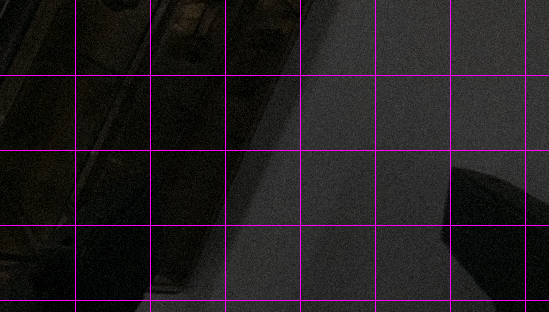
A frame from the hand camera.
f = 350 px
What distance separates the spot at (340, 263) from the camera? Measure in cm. The depth at the spot at (340, 263) is 13.5 cm.
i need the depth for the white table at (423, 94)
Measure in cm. The white table at (423, 94) has a depth from the camera of 13.8 cm.
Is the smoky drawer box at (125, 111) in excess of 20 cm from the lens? no
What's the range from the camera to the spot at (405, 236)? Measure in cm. Measured from the camera, the spot at (405, 236) is 12.4 cm away.
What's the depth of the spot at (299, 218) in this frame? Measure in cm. The camera is separated from the spot at (299, 218) by 15.1 cm.
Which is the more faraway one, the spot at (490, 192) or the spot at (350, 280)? Comparing the spot at (490, 192) with the spot at (350, 280), the object at greater depth is the spot at (350, 280).
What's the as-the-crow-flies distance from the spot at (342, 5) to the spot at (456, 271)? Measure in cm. Taking depth into account, the spot at (342, 5) and the spot at (456, 271) are 13.1 cm apart.
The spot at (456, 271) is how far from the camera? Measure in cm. The spot at (456, 271) sits 11.2 cm from the camera.
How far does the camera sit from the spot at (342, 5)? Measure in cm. Judging by eye, the spot at (342, 5) is 17.6 cm from the camera.
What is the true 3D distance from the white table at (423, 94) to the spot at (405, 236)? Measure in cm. The straight-line distance between the white table at (423, 94) and the spot at (405, 236) is 5.5 cm.
